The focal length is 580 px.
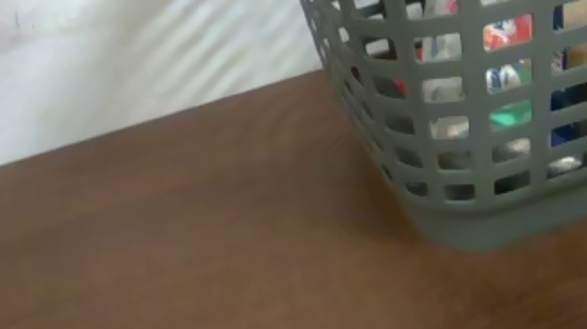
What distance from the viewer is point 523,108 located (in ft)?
0.960

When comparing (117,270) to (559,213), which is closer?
(559,213)

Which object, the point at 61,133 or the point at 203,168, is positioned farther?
the point at 61,133

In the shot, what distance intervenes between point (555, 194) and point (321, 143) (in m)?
0.216

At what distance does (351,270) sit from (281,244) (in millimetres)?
60

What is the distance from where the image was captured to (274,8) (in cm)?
59.1

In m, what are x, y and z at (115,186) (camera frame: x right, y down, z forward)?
(-0.158, 0.019, 0.525)

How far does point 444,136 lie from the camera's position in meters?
0.299

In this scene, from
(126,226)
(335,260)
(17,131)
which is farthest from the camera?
(17,131)

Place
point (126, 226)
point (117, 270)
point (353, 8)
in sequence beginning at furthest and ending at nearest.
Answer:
1. point (126, 226)
2. point (117, 270)
3. point (353, 8)

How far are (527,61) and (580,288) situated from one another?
0.426 ft

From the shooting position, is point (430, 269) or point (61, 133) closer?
point (430, 269)

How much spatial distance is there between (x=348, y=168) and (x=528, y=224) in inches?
6.14

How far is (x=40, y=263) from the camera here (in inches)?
17.92

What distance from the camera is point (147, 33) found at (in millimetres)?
582

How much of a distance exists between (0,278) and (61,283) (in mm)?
60

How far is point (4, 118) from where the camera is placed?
60.1 centimetres

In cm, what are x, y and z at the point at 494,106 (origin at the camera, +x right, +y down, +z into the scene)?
(9.9, -2.9, 28.0)

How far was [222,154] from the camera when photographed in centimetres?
52.8

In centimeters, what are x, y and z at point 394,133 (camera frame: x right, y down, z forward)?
(5.6, -1.7, 31.8)

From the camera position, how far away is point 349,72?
0.340 m

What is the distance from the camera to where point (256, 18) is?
595 millimetres

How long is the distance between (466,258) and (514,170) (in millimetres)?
70
